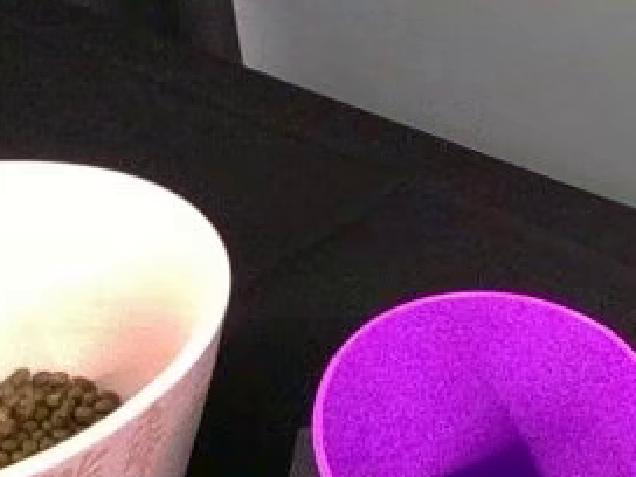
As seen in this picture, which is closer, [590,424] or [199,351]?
[590,424]

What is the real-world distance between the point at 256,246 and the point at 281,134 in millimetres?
95

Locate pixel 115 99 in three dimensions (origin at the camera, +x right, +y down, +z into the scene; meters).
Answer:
(-0.108, -0.075, 0.502)

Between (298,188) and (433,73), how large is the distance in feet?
1.442

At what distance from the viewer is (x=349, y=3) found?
85.8 cm

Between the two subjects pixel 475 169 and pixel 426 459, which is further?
pixel 475 169

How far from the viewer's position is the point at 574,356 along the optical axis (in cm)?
15.4

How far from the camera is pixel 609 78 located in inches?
27.70

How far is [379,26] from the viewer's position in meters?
0.845

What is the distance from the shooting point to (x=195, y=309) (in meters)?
0.243

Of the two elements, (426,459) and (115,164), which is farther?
(115,164)

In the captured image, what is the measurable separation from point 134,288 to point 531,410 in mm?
139

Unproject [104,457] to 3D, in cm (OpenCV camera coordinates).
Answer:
(-3.9, 4.0, 18.3)

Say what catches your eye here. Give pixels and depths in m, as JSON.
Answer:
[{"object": "cup", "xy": [499, 473], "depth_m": 0.169}]

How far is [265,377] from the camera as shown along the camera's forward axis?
1.053ft

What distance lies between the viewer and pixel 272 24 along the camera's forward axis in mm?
946

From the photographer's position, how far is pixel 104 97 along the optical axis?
19.91 inches

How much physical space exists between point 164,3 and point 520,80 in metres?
0.338
